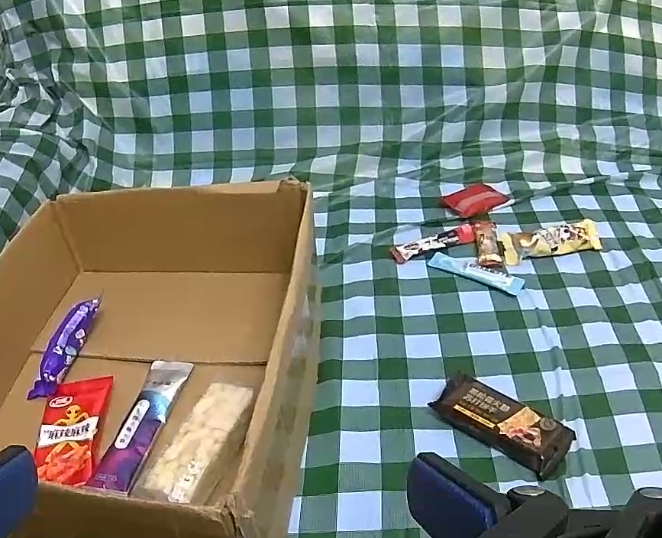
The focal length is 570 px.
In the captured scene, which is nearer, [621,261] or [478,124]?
[621,261]

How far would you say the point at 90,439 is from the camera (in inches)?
15.87

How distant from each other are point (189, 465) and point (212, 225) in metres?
0.26

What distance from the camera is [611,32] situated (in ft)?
2.39

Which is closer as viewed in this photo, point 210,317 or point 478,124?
point 210,317

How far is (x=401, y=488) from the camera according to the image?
395mm

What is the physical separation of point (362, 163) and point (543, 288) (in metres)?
0.31

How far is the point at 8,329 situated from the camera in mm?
470

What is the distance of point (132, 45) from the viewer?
2.481ft

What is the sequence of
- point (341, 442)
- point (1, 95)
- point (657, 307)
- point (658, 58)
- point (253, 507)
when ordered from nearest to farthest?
point (253, 507), point (341, 442), point (657, 307), point (658, 58), point (1, 95)

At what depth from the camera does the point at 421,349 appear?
51.9 cm

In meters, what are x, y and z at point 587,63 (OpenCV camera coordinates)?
(0.387, -0.302, 0.744)

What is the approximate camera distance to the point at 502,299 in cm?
56.3

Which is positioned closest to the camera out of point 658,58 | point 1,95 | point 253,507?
point 253,507

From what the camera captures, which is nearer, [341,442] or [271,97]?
[341,442]

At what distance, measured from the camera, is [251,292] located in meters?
0.56

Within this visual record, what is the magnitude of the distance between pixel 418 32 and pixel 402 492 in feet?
1.99

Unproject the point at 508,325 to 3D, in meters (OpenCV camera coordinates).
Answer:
(0.173, 0.052, 0.535)

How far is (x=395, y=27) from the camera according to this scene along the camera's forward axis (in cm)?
74.3

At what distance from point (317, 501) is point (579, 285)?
1.192ft

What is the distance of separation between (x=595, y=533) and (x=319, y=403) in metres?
0.40

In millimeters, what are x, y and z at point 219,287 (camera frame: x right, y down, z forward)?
(-113, 19, 572)

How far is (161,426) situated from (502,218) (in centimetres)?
46.2
